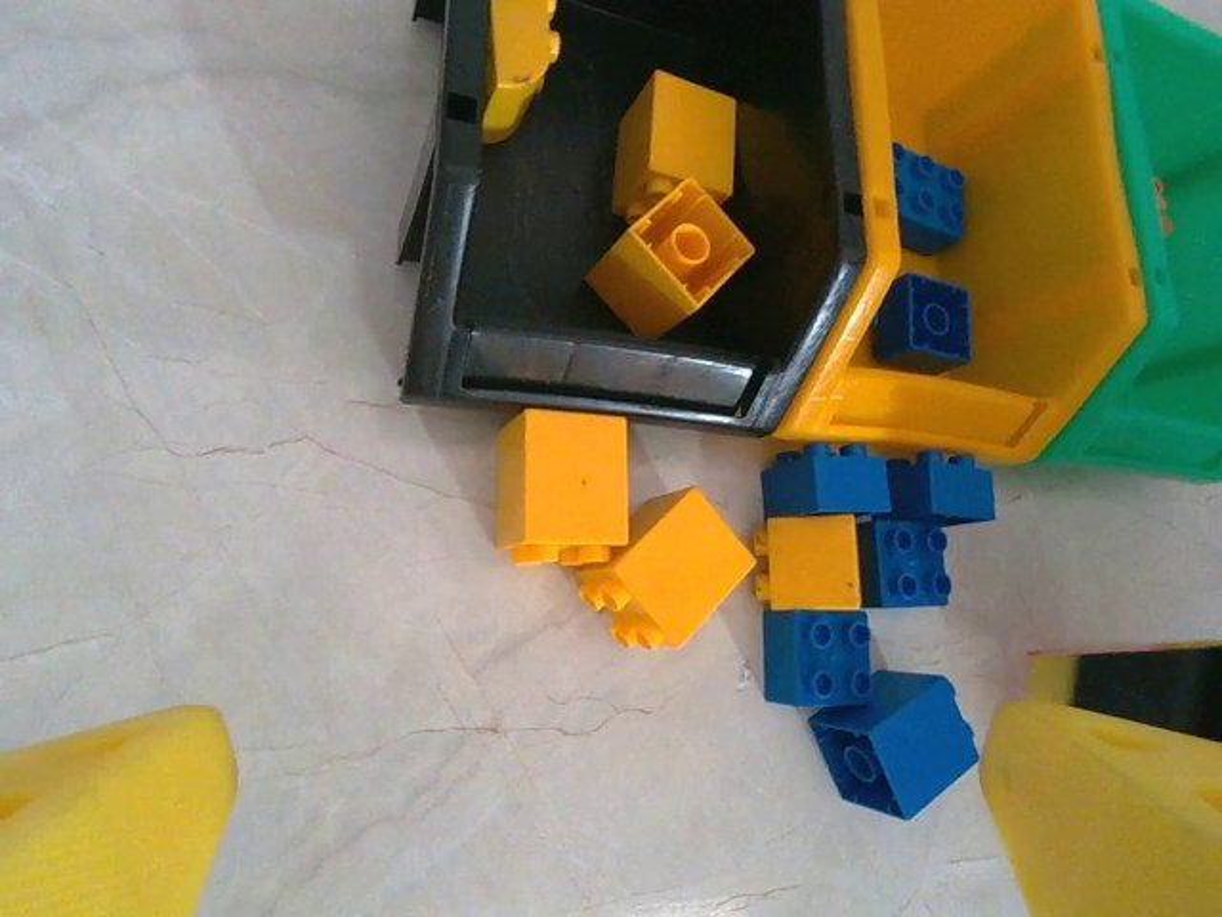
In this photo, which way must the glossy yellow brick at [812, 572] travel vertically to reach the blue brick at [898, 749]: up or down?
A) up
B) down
B) down
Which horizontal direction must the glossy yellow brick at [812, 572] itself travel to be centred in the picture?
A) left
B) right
A) left
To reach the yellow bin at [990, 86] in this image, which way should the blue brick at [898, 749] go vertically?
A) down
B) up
B) up
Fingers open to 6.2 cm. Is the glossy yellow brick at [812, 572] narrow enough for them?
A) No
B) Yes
B) Yes
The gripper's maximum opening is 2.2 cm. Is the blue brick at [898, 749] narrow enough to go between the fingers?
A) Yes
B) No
B) No
